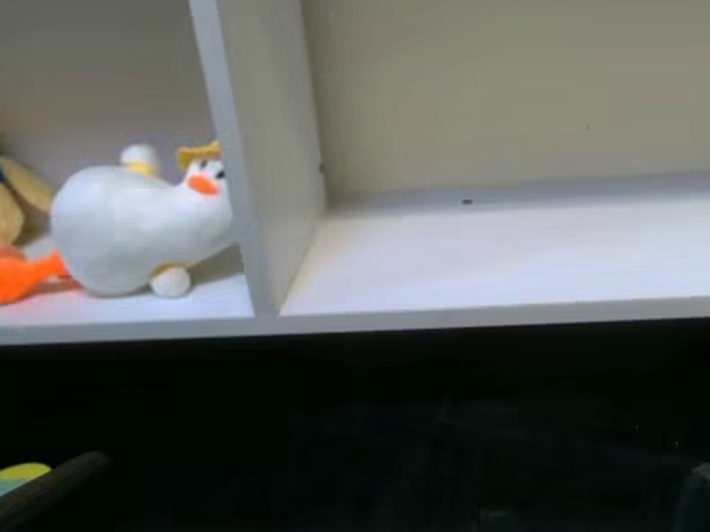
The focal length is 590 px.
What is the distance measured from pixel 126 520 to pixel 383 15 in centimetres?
35.9

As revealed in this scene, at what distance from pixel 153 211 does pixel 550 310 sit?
224mm

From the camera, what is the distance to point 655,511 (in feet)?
0.906

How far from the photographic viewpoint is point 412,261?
364mm

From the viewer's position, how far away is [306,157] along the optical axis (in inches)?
16.23

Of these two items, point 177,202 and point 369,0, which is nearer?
point 177,202

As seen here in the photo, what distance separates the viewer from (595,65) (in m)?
0.417

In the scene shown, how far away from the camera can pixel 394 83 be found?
43.9 centimetres

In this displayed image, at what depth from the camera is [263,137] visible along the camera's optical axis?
1.060 feet

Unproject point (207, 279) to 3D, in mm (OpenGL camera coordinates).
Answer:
(-89, -9, -367)

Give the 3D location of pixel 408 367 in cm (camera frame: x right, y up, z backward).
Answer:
(3.9, -7.2, -41.5)

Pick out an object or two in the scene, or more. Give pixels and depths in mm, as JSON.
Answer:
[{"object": "divider", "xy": [256, 123], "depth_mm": 312}]

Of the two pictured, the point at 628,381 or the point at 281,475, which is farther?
the point at 628,381

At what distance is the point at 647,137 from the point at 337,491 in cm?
34.0

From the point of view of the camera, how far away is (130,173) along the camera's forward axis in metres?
0.354

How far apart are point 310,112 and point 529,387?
24.4 cm

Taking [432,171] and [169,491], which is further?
[432,171]

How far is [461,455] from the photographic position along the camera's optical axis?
0.329m
